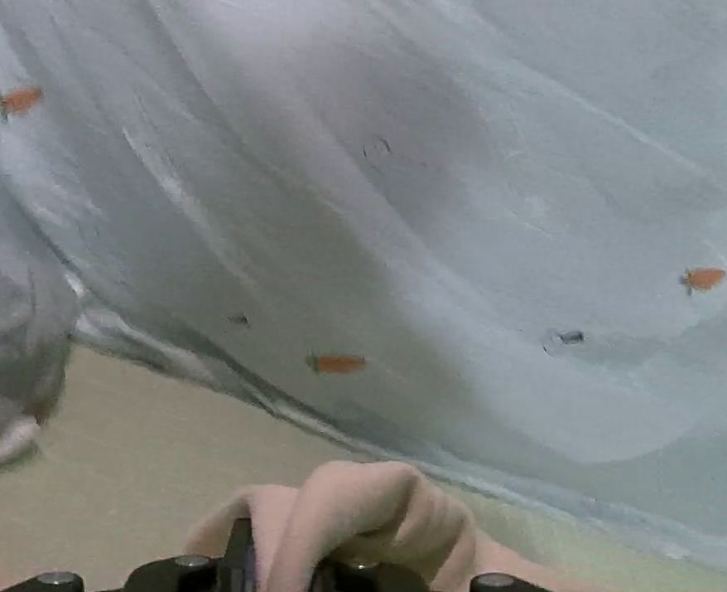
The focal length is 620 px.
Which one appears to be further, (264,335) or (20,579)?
(264,335)

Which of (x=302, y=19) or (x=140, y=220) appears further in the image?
(x=140, y=220)

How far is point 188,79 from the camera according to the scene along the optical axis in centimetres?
50.0

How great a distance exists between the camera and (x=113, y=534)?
45.2cm

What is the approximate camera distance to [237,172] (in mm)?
542

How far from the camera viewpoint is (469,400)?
2.155 feet

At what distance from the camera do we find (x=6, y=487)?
1.449ft

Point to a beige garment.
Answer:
(379,516)

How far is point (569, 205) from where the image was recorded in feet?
1.724

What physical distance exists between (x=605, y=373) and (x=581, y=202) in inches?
8.31

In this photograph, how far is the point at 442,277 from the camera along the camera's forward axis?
586 millimetres

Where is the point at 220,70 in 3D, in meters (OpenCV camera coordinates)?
(-0.114, -0.193, 0.490)

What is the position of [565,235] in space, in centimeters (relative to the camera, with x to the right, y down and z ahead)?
(18.4, -5.8, 54.2)

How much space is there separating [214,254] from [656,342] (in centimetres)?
45.6

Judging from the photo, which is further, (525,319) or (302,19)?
(525,319)

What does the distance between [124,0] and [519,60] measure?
0.331 meters

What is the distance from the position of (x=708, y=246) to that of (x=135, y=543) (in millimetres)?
581

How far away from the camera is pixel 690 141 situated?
470 millimetres
